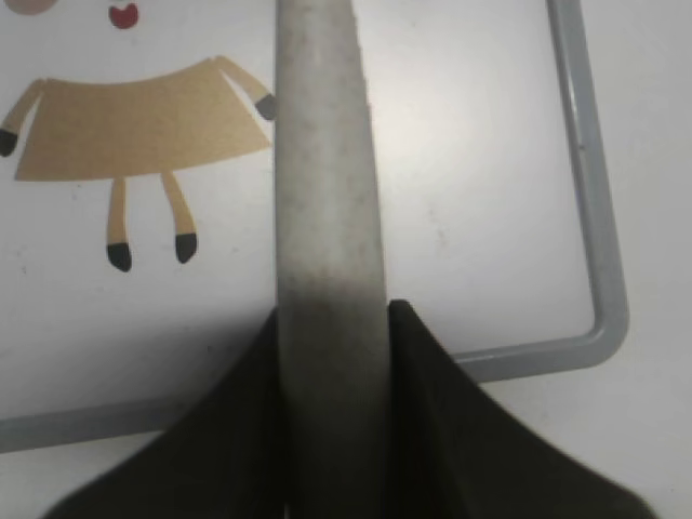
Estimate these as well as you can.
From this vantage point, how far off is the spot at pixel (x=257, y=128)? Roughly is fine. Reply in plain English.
I'd estimate 132 mm.
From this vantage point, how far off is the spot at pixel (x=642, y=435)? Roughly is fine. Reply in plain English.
It's about 135 mm away.
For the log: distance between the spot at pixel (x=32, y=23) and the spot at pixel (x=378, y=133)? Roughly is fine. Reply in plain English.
About 90 mm.
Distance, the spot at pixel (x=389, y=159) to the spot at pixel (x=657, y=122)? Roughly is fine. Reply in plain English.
Around 67 mm, point to point.
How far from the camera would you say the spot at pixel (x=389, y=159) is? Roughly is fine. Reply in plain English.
The depth is 131 mm.
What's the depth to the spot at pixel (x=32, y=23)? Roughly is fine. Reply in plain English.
Roughly 133 mm.
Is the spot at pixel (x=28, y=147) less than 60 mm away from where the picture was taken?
no
